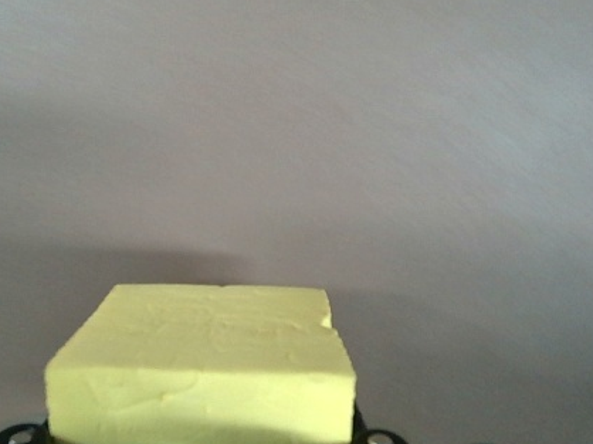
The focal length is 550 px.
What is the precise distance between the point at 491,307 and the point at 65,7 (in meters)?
0.206

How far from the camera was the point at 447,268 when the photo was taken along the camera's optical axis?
229 mm

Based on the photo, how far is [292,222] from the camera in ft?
0.721

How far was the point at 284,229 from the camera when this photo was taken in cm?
22.0

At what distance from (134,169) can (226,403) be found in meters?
0.125

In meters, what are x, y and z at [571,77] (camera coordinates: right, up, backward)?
(0.106, 0.057, -0.220)

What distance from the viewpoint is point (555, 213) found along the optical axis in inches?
9.02

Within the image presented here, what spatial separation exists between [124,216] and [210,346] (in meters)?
0.108

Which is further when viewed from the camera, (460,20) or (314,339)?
(460,20)

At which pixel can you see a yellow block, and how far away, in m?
[203, 397], 0.110 m

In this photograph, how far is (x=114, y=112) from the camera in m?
0.206

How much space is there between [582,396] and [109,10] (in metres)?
0.248

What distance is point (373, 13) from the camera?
8.22 inches

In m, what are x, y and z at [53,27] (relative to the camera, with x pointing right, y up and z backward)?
(-0.092, 0.074, -0.198)

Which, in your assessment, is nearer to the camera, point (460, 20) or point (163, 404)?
point (163, 404)

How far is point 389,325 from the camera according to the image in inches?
9.08

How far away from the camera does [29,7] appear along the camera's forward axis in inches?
7.72

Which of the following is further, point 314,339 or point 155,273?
point 155,273
